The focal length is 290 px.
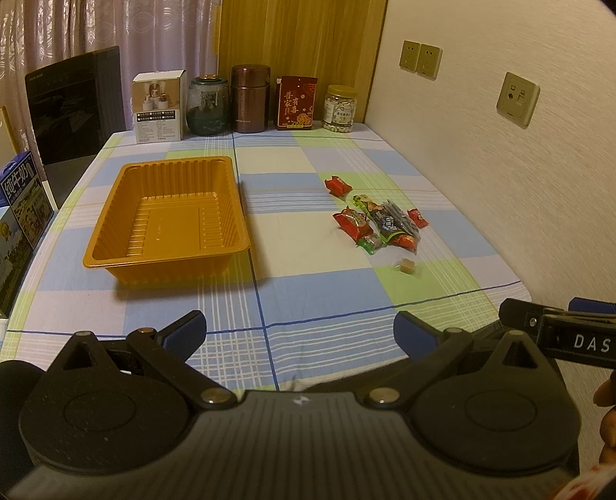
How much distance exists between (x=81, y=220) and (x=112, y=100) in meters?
0.684

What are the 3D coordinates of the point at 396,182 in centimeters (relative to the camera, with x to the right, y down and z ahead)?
(22.9, -14.5, 64.3)

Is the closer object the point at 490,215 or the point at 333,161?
the point at 490,215

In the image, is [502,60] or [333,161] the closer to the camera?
[502,60]

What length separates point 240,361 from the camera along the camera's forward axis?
0.292m

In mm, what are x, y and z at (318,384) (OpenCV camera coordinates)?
(21, 151, 283)

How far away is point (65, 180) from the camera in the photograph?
82.4 centimetres

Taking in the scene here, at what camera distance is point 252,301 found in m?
0.357

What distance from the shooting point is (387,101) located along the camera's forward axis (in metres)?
0.803

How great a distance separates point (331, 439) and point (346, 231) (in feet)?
1.445

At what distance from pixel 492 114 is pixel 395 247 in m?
0.357

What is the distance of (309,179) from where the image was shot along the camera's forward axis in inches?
23.74

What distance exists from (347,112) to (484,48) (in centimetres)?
47.2

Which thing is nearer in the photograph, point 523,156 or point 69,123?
point 523,156

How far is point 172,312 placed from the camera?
0.326m

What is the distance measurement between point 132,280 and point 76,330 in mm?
108

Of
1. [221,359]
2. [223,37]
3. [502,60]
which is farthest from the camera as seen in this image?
[223,37]

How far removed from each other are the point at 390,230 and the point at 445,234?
0.454 ft

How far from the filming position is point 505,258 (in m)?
0.471

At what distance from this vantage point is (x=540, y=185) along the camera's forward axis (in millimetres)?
369

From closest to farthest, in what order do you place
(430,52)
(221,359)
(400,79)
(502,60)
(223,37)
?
(221,359), (502,60), (430,52), (223,37), (400,79)

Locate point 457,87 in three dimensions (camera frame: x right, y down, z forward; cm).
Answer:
(36.5, -35.9, 51.7)

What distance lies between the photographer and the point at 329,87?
0.793m
